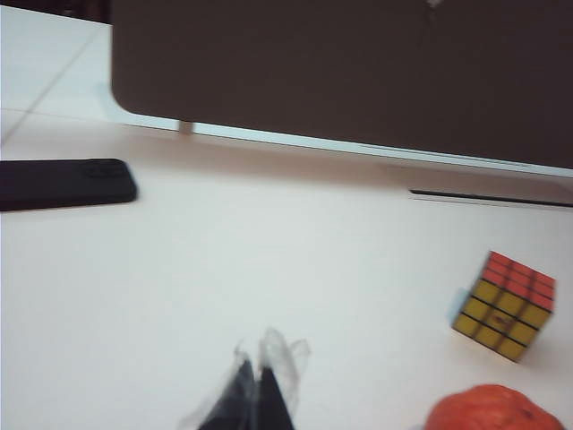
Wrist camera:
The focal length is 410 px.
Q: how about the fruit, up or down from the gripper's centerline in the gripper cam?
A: Down.
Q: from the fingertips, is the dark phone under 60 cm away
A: Yes.
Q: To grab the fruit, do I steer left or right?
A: Right.
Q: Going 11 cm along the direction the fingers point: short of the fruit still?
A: No.
